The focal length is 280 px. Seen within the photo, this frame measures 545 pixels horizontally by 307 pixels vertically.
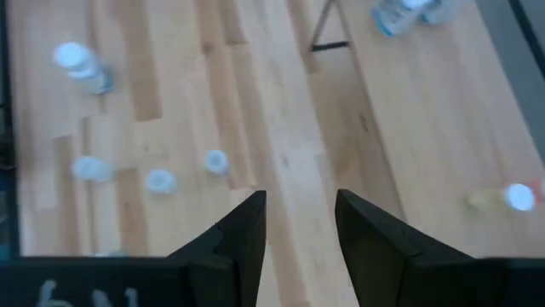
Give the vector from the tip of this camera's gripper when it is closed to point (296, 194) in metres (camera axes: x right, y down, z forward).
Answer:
(0.026, 0.042, 0.356)

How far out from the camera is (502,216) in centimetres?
32.7

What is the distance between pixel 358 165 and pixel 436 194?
166 mm

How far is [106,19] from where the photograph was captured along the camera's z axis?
50.6cm

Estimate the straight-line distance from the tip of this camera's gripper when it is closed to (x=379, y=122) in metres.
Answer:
0.27

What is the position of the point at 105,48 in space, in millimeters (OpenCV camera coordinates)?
(-306, -198, 494)

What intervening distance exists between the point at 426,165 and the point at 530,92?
5.385ft

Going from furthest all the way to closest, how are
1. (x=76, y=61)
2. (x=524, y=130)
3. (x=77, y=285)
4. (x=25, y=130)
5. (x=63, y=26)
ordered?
(x=63, y=26), (x=25, y=130), (x=76, y=61), (x=524, y=130), (x=77, y=285)

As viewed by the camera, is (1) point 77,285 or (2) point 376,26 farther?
(2) point 376,26

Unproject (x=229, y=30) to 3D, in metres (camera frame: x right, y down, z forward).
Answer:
(-0.086, -0.241, 0.520)

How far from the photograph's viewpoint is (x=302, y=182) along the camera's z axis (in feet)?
1.54

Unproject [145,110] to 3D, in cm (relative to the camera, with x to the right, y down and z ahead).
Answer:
(-22.4, -8.2, 47.4)

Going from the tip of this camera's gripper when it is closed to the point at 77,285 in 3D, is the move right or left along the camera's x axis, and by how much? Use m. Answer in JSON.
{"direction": "left", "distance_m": 0.036}

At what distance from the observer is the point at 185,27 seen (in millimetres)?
514

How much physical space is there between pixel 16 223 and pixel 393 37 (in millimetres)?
617

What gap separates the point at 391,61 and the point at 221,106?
0.28m

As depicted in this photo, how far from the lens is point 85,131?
0.46 meters

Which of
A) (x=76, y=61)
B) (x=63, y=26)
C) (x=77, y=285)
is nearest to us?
(x=77, y=285)

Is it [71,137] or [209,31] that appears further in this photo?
[209,31]

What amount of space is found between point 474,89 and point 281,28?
34.0 centimetres

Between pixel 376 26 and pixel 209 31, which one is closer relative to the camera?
pixel 376 26

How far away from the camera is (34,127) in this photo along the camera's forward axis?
0.45 m

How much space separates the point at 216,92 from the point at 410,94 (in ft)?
1.02

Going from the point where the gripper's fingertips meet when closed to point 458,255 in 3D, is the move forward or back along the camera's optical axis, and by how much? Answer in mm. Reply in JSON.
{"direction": "back", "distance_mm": 49}

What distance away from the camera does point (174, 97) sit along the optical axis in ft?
1.59

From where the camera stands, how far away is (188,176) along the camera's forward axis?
0.46 metres

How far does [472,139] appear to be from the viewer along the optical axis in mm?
345
